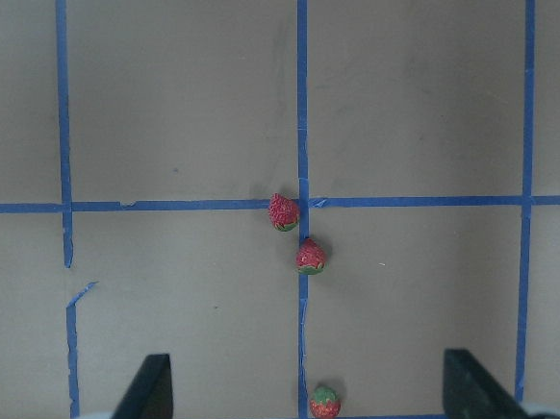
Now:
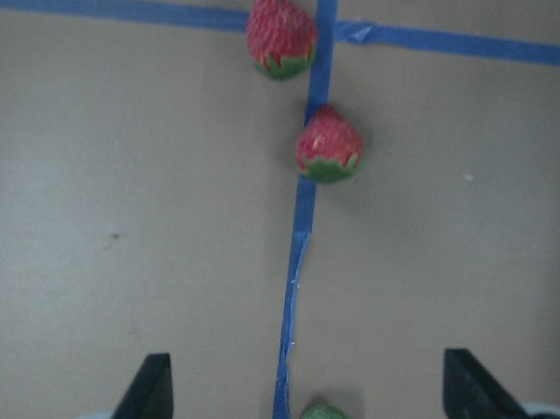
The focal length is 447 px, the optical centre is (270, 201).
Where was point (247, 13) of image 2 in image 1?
[268, 202]
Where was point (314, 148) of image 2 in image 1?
[302, 261]
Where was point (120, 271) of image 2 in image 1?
[217, 324]
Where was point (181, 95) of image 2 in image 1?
[241, 239]
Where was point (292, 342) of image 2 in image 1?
[304, 355]
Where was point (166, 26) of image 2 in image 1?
[232, 210]
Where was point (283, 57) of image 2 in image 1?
[284, 224]
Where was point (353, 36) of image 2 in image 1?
[317, 204]
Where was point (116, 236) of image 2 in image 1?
[216, 308]
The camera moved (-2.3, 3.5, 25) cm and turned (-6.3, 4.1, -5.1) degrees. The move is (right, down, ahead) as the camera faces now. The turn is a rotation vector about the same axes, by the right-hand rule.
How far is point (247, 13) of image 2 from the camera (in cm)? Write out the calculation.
Match in image 1: (268, 202)
Lens distortion: small
With the camera's turn undone = (268, 202) rotated by (6.3, -4.1, 5.1) degrees = (238, 151)
Shift in y = 151 - 13 = 138 px
Pixels from centre = 151 - 201 = -50 px
Depth = (focal length × move down - pixels from centre × move ahead) / shift = (447 × 3.5 - (-50) × 25) / 138 = (1564.5 - (-1250)) / 138 = 2814.5 / 138 = 20.4 cm
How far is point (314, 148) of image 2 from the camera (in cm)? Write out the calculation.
Match in image 1: (302, 261)
Lens distortion: small
With the camera's turn undone = (302, 261) rotated by (6.3, -4.1, 5.1) degrees = (267, 213)
Shift in y = 213 - 148 = 65 px
Pixels from centre = 213 - 201 = 12 px
Depth = (focal length × move down - pixels from centre × move ahead) / shift = (447 × 3.5 - 12 × 25) / 65 = (1564.5 - 300) / 65 = 1264.5 / 65 = 19.5 cm
